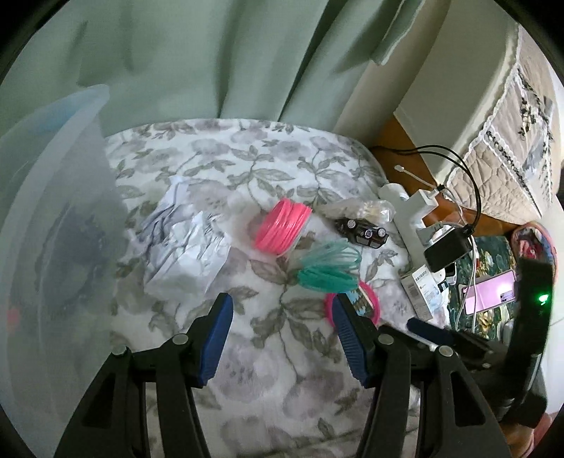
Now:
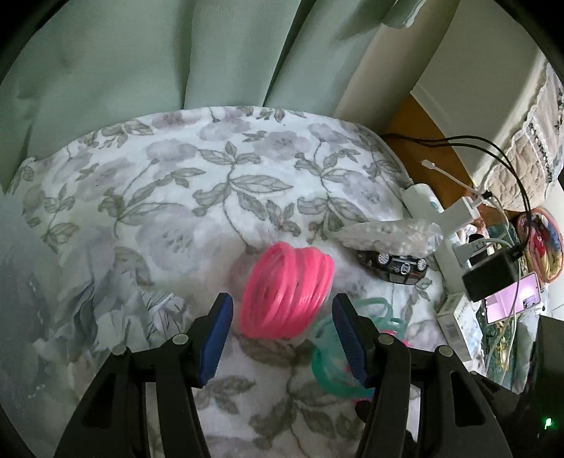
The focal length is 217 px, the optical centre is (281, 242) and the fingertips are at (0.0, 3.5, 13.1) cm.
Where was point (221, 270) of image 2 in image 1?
[243, 221]
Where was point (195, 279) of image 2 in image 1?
[225, 225]
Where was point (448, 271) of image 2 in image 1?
[412, 248]
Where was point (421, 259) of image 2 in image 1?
[381, 228]
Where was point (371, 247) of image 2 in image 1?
[342, 215]
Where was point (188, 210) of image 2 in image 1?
[224, 186]
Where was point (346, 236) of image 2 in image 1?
[327, 209]
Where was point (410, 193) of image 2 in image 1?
[384, 189]
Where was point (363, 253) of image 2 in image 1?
[339, 221]
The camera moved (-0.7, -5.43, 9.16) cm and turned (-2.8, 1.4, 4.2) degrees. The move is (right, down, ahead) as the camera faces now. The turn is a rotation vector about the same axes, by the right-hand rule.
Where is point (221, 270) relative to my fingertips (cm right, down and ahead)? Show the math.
Same point in image 1: (243, 221)
Lens distortion: small
Without the rotation = (243, 221) rotated by (2.8, -1.4, -4.2) degrees = (235, 213)
Disparity in y = 213 - 270 = -57 px
Pixels from centre = 213 - 242 = -29 px
Depth = (focal length * move down - pixels from centre * move ahead) / disparity = (217 * (-5.43) - (-29) * 9.16) / (-57) = (-1178.31 - (-265.64)) / (-57) = -912.67 / (-57) = 16.0 cm
Right of the camera: about -4.6 cm
Down from the camera: about 2.1 cm
From the fingertips = (right, down, depth) - fingertips = (-4.6, 2.1, 16.0) - (0.0, 3.5, 13.1) = (-4.6, -1.4, 2.9) cm
Between the fingers? no
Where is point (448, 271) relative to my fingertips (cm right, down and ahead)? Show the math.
Same point in image 1: (412, 248)
Lens distortion: too large to triangulate
Estimated depth: about 20.1 cm
Right of the camera: about 20.1 cm
Down from the camera: about 3.5 cm
From the fingertips = (right, down, depth) - fingertips = (20.1, 3.5, 20.1) - (0.0, 3.5, 13.1) = (20.1, 0.0, 7.0) cm
Between the fingers? no
